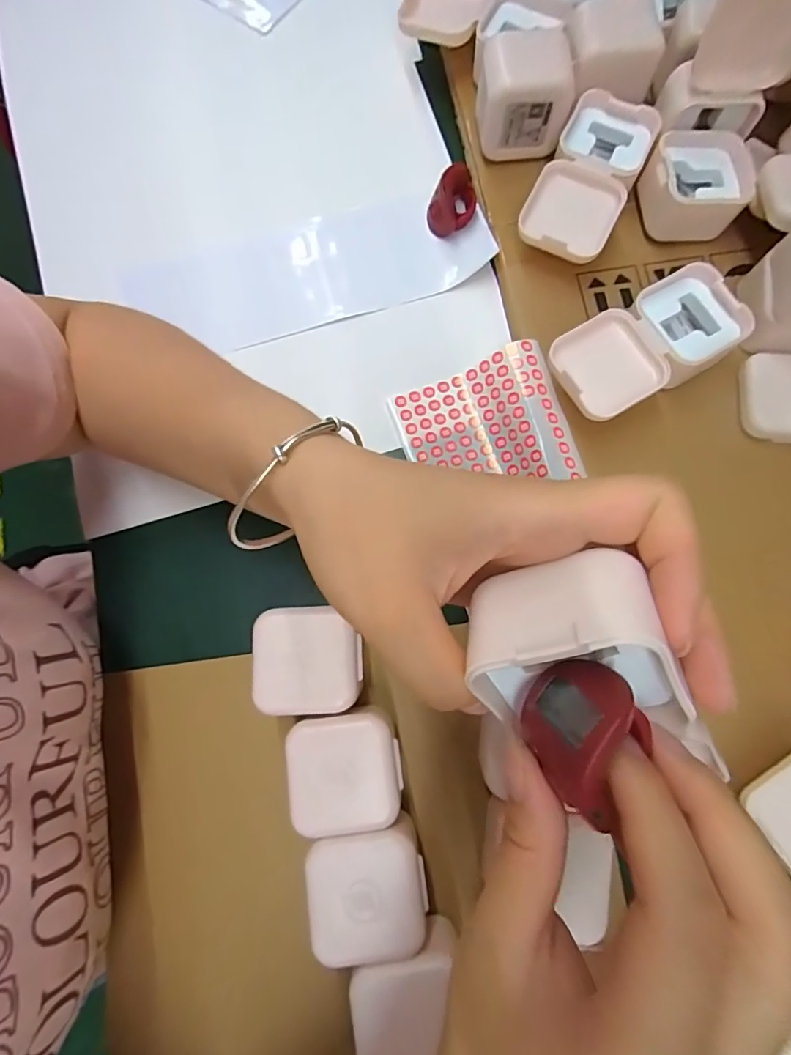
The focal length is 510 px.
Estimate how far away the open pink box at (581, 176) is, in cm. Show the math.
Edge pixels: (627, 102), (550, 254)
True size ≈ 11.2 cm
Size in the image = √((627 - 550)² + (254 - 102)²) = 170 px
Distance from the camera = focal length · true size / size in the image = 510 · 11.2 / 170 = 33.6 cm
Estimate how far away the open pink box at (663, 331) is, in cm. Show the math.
Edge pixels: (565, 391), (736, 298)
True size ≈ 11.7 cm
Size in the image = √((736 - 565)² + (391 - 298)²) = 195 px
Distance from the camera = focal length · true size / size in the image = 510 · 11.7 / 195 = 30.6 cm
